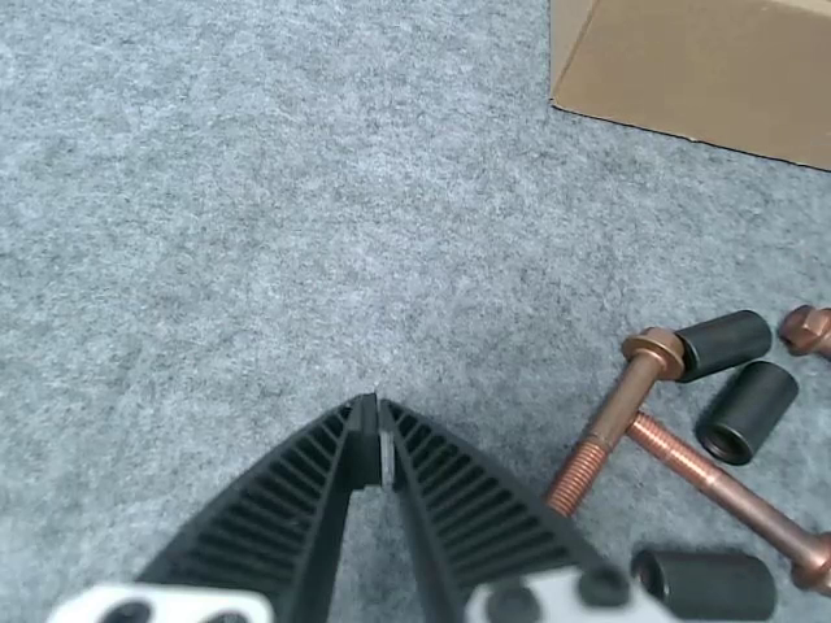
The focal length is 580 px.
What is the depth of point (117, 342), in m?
0.179
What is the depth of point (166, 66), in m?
0.232
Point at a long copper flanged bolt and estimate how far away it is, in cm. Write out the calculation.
Position in the image: (653, 353)
Endpoints: (548, 492), (673, 332)
Apparent size = sqrt((673 - 548)^2 + (492 - 332)^2) = 203 px
True size: about 6.8 cm
Distance = focal length * true size / apparent size = 580 * 6.8 / 203 = 19.4 cm
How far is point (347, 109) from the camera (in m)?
0.238
